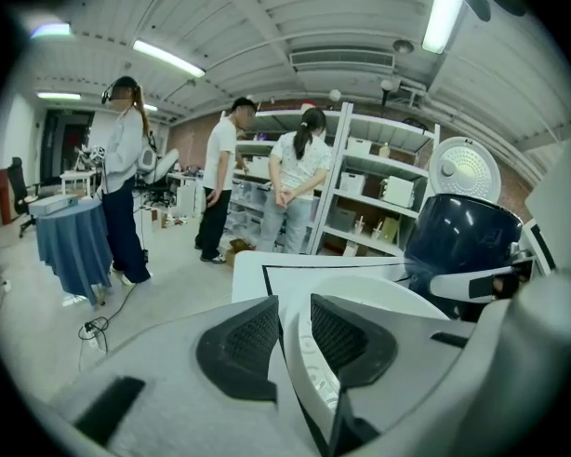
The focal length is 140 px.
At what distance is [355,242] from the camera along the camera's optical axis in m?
1.466

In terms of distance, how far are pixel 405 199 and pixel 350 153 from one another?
2.371 feet

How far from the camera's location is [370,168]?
58.70 inches

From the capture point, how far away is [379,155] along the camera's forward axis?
3.875 ft

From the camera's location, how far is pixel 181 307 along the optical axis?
0.857 m

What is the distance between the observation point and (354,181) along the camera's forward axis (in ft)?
4.521

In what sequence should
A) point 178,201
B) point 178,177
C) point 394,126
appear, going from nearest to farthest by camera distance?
point 394,126 < point 178,201 < point 178,177

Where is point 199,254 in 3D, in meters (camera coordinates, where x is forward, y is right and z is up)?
(1.498, -1.004, -0.305)

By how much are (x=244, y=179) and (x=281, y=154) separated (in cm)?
121.3

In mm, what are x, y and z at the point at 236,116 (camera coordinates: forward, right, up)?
(1049, -454, 1014)

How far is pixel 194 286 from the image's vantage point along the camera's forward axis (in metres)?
1.083

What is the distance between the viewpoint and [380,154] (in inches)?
45.84

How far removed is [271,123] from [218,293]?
225.4cm

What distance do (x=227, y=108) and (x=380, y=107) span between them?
3.084 m

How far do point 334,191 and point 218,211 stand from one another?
3.784 feet

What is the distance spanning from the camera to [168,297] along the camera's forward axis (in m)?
0.888

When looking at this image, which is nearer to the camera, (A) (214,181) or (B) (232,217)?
(A) (214,181)

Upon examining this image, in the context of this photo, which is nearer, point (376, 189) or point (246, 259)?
point (246, 259)

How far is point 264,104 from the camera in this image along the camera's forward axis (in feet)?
7.023

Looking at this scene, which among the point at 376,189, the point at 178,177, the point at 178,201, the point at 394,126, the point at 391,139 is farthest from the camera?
the point at 178,177

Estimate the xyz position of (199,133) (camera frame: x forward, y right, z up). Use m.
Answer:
(3.043, -2.339, 2.538)

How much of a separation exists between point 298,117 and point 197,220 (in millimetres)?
2318

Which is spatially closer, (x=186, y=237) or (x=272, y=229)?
(x=272, y=229)
